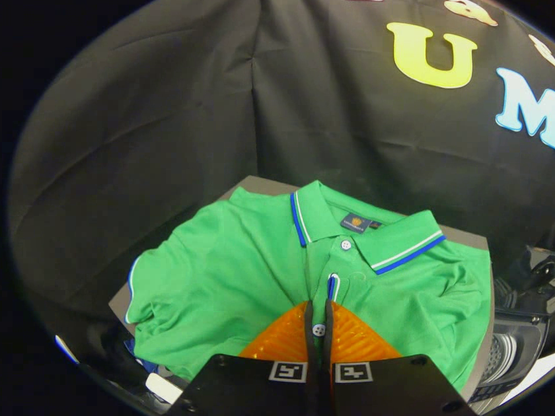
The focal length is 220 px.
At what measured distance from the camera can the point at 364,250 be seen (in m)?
0.198

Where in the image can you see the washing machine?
(517, 343)

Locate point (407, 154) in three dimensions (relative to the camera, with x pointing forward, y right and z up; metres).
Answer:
(0.655, 0.452, 0.230)

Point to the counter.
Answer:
(266, 185)

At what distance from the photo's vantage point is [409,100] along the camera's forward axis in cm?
54.2

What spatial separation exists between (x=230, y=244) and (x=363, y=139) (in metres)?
0.678

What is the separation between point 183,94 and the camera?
1.719 feet

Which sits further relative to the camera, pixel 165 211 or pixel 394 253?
pixel 165 211

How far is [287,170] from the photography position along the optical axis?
885 mm

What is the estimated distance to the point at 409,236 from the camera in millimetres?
192

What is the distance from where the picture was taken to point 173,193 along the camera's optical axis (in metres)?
0.661

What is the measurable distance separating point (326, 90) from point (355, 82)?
105 mm

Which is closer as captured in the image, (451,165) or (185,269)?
(185,269)

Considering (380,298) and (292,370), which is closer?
(292,370)

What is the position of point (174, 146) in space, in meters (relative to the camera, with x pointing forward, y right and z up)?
(0.596, -0.328, 0.215)

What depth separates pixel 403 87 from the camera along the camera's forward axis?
524mm

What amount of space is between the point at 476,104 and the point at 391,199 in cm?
56.7

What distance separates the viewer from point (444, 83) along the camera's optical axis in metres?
0.440

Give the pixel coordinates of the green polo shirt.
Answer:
[226,283]

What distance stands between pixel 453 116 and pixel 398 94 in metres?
0.214

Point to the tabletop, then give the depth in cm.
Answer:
(464,235), 22.8 cm
